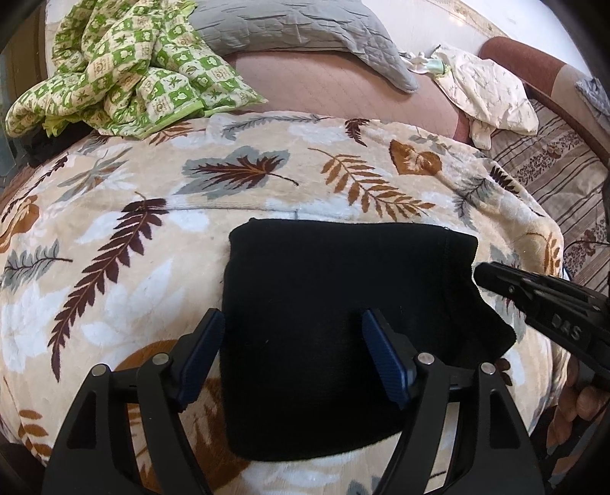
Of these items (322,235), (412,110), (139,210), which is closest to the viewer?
(322,235)

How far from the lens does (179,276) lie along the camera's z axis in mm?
179

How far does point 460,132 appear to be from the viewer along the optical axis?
1.674 ft

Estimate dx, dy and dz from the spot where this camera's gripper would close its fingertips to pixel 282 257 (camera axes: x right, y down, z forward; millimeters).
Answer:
(-6, -30, 16)

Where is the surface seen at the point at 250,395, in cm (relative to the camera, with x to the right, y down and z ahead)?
(-2.2, 7.5, 10.3)

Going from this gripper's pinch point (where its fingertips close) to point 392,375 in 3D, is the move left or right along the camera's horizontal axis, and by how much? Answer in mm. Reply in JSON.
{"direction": "right", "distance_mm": 37}

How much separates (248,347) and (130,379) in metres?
0.067

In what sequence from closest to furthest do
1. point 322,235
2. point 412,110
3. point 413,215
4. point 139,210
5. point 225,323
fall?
point 225,323 → point 322,235 → point 139,210 → point 413,215 → point 412,110

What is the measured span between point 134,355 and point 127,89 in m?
0.471

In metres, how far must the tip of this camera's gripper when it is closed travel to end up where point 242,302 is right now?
0.029

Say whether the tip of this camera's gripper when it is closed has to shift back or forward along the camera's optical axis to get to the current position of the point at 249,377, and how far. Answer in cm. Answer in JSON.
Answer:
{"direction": "back", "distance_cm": 2.2}

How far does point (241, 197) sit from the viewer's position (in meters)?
0.243

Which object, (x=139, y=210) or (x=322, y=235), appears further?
(x=139, y=210)

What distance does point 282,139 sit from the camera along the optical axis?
353mm

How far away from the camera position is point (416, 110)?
1.573 feet

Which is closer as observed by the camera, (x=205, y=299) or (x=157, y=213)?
(x=205, y=299)

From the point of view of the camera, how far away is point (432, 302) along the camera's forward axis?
138 mm

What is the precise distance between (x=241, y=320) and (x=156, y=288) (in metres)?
0.094

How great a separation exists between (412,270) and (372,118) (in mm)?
515

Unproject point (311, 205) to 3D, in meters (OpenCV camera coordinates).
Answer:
(0.020, -0.048, 0.253)

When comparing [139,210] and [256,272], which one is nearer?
[256,272]

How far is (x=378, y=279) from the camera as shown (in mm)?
140

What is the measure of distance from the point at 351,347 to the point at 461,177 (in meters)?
0.413

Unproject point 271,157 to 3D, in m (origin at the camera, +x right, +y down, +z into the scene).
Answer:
(-0.031, -0.130, 0.315)

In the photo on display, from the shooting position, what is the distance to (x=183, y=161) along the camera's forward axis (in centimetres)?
29.2

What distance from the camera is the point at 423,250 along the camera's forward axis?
0.498 ft

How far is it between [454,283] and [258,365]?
146mm
